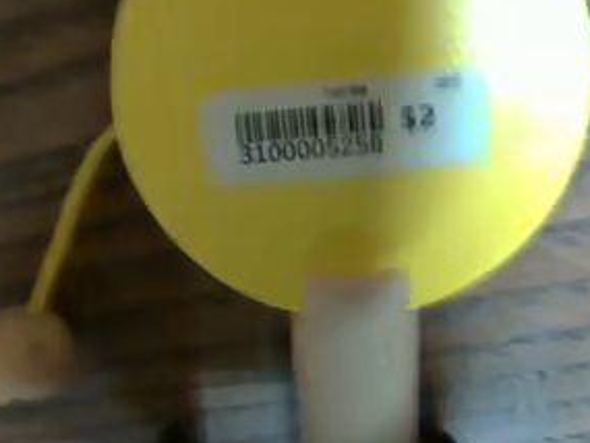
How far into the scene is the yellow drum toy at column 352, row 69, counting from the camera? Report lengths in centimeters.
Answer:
Around 6.4 centimeters.
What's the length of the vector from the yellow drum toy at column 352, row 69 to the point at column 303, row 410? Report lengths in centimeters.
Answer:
Around 4.3 centimeters.
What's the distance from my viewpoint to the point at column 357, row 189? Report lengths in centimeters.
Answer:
Around 6.8 centimeters.
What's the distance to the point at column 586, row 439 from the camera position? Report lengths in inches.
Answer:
Around 3.8 inches.
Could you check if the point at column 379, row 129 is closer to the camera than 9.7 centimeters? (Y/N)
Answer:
Y.
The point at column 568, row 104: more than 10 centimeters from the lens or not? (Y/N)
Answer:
N.
